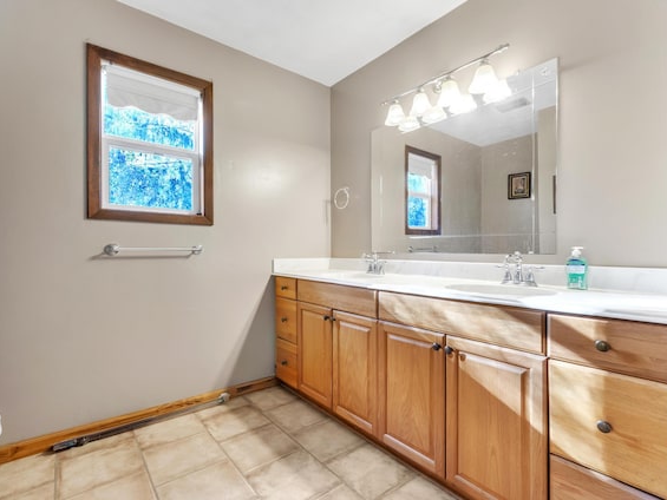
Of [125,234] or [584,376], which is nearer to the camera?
[584,376]

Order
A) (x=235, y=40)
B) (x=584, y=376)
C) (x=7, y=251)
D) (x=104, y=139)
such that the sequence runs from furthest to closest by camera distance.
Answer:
(x=235, y=40)
(x=104, y=139)
(x=7, y=251)
(x=584, y=376)

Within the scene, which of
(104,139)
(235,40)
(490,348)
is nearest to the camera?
(490,348)

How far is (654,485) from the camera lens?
836mm

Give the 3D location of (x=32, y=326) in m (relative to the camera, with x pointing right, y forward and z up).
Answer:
(-1.49, 1.66, -0.38)

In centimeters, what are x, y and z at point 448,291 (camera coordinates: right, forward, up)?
(46, 131, -17)

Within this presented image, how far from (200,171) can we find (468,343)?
6.18ft

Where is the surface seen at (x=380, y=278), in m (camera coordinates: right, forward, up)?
(0.30, 2.06, -0.18)

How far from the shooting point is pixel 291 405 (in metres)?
2.18

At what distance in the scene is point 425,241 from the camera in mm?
2111

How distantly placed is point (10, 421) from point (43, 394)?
6.0 inches

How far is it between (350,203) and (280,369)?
136 cm

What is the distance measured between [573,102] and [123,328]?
257cm

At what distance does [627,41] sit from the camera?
130 centimetres

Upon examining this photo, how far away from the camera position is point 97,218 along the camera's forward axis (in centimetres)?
182

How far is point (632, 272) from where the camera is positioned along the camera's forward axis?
128 cm

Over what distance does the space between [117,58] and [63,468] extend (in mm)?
2114

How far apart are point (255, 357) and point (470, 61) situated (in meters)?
2.32

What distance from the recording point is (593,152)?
1.40 metres

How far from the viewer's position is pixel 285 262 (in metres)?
2.53

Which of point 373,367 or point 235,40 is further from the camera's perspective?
point 235,40

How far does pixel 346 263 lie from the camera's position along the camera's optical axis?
2.63m

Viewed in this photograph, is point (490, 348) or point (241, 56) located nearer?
point (490, 348)
